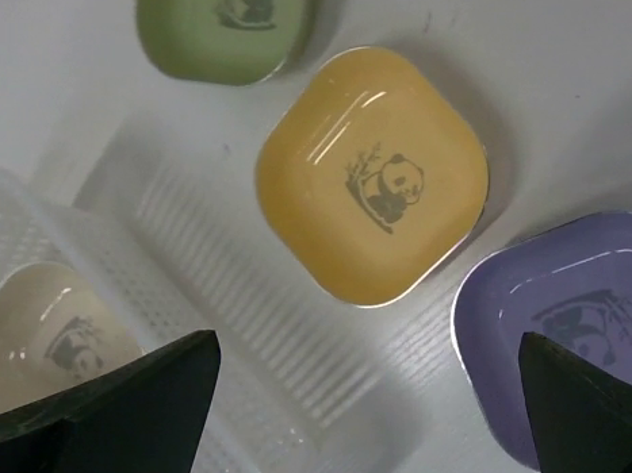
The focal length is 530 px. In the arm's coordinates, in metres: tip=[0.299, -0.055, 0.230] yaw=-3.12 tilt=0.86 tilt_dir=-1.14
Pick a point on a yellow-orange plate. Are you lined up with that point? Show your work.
Yellow-orange plate: pixel (372, 173)
Where the gripper would land if lowered straight down: (517, 278)
Gap right in the image ≈ -0.100 m
Gap up in the image ≈ 0.069 m
Image right, in the arm's axes = (cos(yaw), sin(yaw)) = (cos(-3.12), sin(-3.12)) = (-1.000, -0.022)
Image up, in the arm's axes = (-sin(yaw), cos(yaw)) = (0.022, -1.000)
Move = gap right × image right + gap up × image up = -0.100 × (-1.000, -0.022) + 0.069 × (0.022, -1.000) = (0.102, -0.067) m
Target = tip + move = (0.299, -0.055) + (0.102, -0.067) = (0.401, -0.122) m
Distance to move = √(0.102² + (-0.067)²) = 0.122 m
Lined up (within 0.02 m)? 0.122 ≥ 0.02, so no
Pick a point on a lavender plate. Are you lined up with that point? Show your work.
Lavender plate: pixel (616, 285)
Where the gripper would land if lowered straight down: (517, 278)
Gap right in the image ≈ 0.058 m
Gap up in the image ≈ -0.002 m
Image right, in the arm's axes = (cos(yaw), sin(yaw)) = (cos(-3.12), sin(-3.12)) = (-1.000, -0.022)
Image up, in the arm's axes = (-sin(yaw), cos(yaw)) = (0.022, -1.000)
Move = gap right × image right + gap up × image up = 0.058 × (-1.000, -0.022) + (-0.002) × (0.022, -1.000) = (-0.058, 0.001) m
Target = tip + move = (0.299, -0.055) + (-0.058, 0.001) = (0.241, -0.054) m
Distance to move = √((-0.058)² + 0.001²) = 0.058 m
Lined up (within 0.02 m)? 0.058 ≥ 0.02, so no
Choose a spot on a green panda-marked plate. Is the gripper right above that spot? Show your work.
Green panda-marked plate: pixel (219, 19)
Where the gripper would land if lowered straight down: (517, 278)
Gap right in the image ≈ -0.223 m
Gap up in the image ≈ 0.189 m
Image right, in the arm's axes = (cos(yaw), sin(yaw)) = (cos(-3.12), sin(-3.12)) = (-1.000, -0.022)
Image up, in the arm's axes = (-sin(yaw), cos(yaw)) = (0.022, -1.000)
Move = gap right × image right + gap up × image up = -0.223 × (-1.000, -0.022) + 0.189 × (0.022, -1.000) = (0.227, -0.184) m
Target = tip + move = (0.299, -0.055) + (0.227, -0.184) = (0.526, -0.239) m
Distance to move = √(0.227² + (-0.184)²) = 0.292 m
Lined up (within 0.02 m)? 0.292 ≥ 0.02, so no
